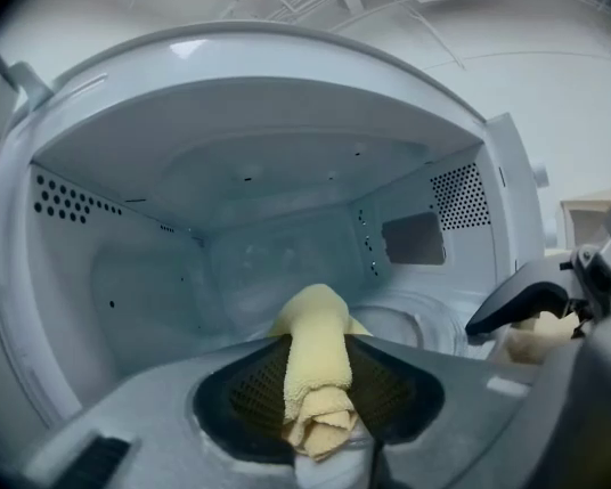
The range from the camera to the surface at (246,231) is 28.3 centimeters.
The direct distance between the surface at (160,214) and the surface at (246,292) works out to 18.7 centimeters.
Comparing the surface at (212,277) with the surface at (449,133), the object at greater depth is the surface at (212,277).
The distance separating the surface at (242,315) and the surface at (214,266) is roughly 9.3 centimeters.
